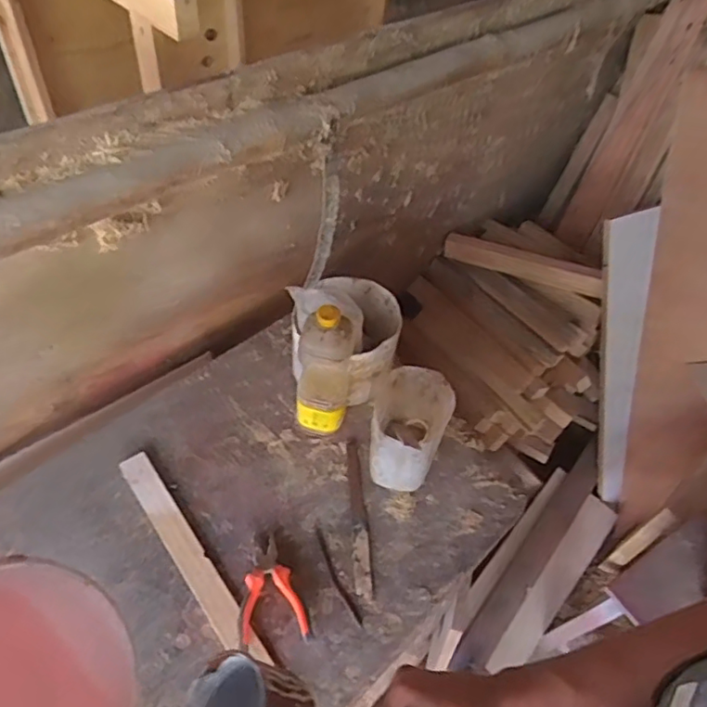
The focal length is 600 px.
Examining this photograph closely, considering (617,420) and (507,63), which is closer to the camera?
(507,63)

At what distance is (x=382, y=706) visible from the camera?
0.475 meters

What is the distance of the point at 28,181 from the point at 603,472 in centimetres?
156.0

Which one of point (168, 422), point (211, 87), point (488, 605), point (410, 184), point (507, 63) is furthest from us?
point (488, 605)

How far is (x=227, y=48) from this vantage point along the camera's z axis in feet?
5.981

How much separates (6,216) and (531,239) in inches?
53.19

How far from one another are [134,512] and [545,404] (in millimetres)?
1057

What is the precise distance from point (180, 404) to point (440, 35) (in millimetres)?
763

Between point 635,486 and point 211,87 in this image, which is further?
point 635,486

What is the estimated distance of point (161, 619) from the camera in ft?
2.543

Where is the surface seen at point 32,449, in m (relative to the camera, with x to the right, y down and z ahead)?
(-0.524, 0.156, 0.971)

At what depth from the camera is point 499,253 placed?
1535 mm

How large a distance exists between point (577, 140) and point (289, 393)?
119.4 centimetres

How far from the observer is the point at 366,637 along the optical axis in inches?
30.77

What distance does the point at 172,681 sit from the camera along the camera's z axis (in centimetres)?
73.3

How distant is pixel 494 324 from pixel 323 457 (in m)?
0.750

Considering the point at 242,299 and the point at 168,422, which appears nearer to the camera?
the point at 168,422

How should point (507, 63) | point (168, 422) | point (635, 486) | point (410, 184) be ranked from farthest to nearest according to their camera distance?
1. point (635, 486)
2. point (410, 184)
3. point (507, 63)
4. point (168, 422)

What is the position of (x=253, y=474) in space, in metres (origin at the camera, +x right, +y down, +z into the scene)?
(-0.154, 0.187, 0.919)

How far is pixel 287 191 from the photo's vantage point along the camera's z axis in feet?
3.275

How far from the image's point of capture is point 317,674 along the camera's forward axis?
29.35 inches

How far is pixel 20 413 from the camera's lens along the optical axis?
0.920 meters

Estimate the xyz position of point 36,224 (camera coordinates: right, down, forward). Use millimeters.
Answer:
(-346, -140, 651)
